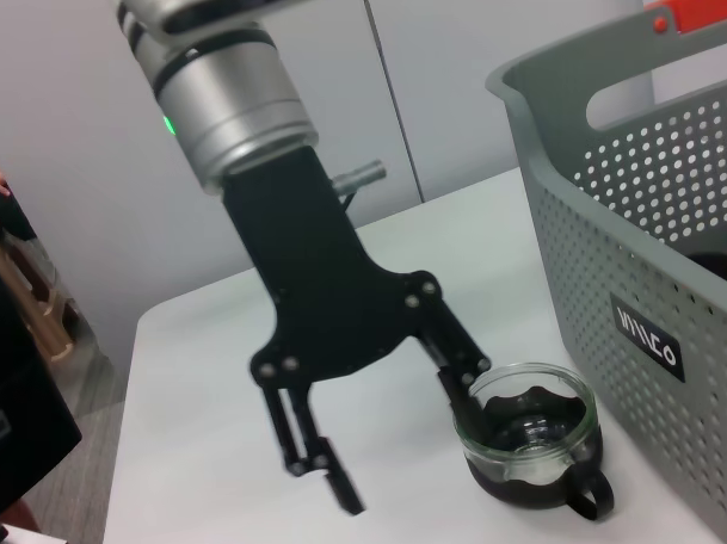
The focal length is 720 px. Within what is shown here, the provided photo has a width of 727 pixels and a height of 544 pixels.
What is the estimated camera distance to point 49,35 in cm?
68.1

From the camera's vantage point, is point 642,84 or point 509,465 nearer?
point 509,465

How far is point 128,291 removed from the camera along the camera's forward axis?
805 mm

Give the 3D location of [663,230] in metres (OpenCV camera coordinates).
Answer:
(0.207, -0.029, 0.504)

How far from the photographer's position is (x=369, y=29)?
730 millimetres

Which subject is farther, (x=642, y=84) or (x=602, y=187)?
(x=642, y=84)

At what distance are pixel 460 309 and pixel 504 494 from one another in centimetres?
20.5

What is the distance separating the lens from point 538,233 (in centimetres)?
43.1

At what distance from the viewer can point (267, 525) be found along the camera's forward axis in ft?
1.45

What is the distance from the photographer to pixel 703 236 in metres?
0.51

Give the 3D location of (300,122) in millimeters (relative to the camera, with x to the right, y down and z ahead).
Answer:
(-27, -65, 313)

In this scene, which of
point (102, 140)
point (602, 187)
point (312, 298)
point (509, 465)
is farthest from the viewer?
point (102, 140)

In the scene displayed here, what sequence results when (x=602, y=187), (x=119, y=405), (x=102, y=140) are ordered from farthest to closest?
(x=119, y=405) → (x=102, y=140) → (x=602, y=187)

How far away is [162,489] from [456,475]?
21.1 centimetres

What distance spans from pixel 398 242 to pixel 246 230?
0.41 m

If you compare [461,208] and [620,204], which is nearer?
[620,204]

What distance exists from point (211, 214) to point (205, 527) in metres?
0.40

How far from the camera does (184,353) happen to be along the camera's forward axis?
661 mm

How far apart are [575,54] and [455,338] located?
211mm

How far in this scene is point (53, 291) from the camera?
2603 millimetres

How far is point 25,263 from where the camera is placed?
2502mm

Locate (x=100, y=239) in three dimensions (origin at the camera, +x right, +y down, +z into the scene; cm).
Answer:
(-28.0, -3.5, 77.6)

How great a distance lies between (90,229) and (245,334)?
0.787ft
